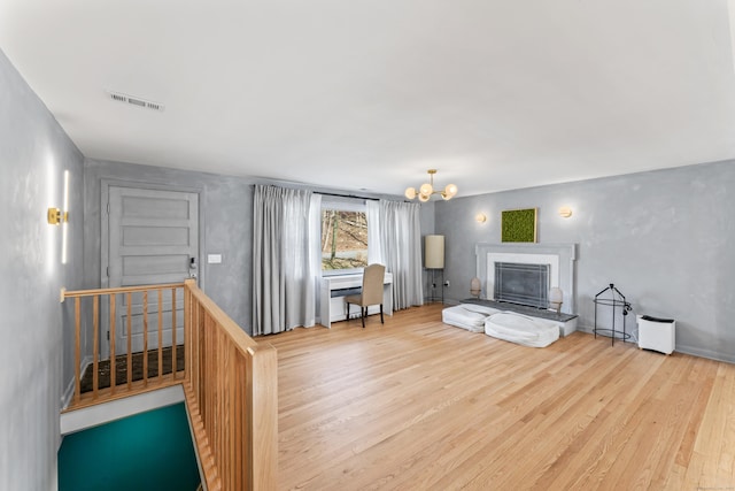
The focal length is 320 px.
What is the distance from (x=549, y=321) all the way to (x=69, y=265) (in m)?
5.70

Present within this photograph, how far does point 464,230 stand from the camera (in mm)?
6457

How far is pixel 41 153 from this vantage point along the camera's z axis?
207cm

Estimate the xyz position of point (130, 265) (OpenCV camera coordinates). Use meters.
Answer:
(-2.83, 0.23, 3.79)

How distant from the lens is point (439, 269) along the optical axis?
7016mm

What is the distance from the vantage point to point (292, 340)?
437 centimetres

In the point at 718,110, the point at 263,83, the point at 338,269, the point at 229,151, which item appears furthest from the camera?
the point at 338,269

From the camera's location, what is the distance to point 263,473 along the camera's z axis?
114 centimetres

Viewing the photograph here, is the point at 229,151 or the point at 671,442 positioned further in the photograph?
the point at 229,151

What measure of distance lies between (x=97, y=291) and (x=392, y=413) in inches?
105

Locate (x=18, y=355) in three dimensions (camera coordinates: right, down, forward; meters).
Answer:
(-1.83, 0.58, 1.66)

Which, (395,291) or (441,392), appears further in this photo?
(395,291)

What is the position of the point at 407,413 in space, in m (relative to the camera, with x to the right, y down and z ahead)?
(0.32, 1.35, 2.55)

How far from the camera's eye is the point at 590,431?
2.30 metres

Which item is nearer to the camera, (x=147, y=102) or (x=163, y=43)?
(x=163, y=43)

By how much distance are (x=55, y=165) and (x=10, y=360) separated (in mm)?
1561

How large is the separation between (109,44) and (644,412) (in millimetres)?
4295

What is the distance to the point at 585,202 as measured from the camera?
15.6ft

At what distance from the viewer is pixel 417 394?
9.36 feet

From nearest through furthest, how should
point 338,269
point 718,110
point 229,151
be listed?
point 718,110
point 229,151
point 338,269

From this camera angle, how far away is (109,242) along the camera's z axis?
366 centimetres

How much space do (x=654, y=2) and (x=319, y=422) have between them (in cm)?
299

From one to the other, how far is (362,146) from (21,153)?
2.32 metres
